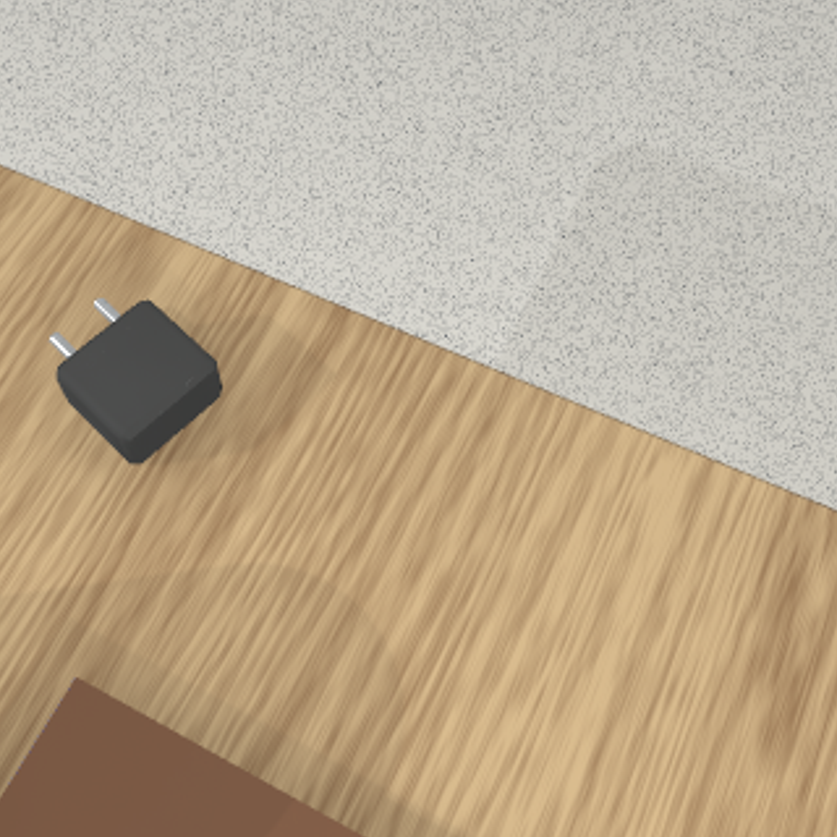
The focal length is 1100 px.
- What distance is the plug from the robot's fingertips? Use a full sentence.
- The gap between the jaw tips and the plug is about 0.27 m.
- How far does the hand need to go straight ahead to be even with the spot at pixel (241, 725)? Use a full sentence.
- Counting only the direction the gripper points, the spot at pixel (241, 725) is ahead of the jaw tips by 0.21 m.
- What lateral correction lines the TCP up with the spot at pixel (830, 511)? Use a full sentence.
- The lateral offset of the spot at pixel (830, 511) from the gripper fingertips is 0.14 m to the right.
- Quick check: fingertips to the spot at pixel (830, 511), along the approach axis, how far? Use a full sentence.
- Along the gripper's pointing direction, the spot at pixel (830, 511) lies ahead of the fingertips by 0.25 m.
